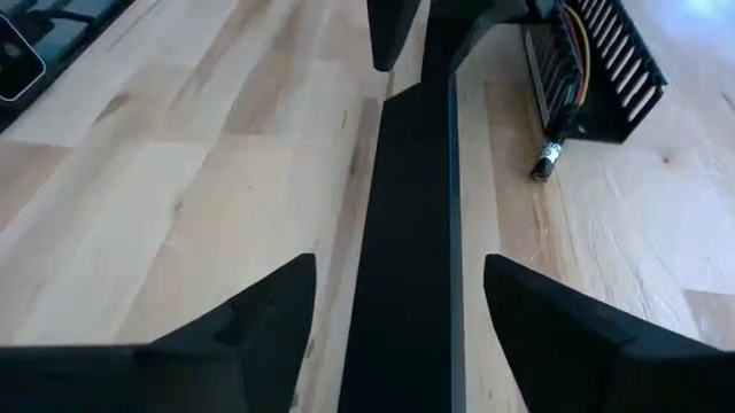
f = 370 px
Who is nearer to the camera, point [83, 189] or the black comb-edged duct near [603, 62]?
Point [83, 189]
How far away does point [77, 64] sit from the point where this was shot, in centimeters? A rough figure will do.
28 centimeters
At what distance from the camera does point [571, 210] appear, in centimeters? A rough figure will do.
21 centimeters
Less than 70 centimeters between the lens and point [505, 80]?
Yes
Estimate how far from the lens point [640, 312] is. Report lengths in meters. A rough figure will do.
0.17 meters
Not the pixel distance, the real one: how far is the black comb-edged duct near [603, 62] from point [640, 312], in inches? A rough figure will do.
7 inches
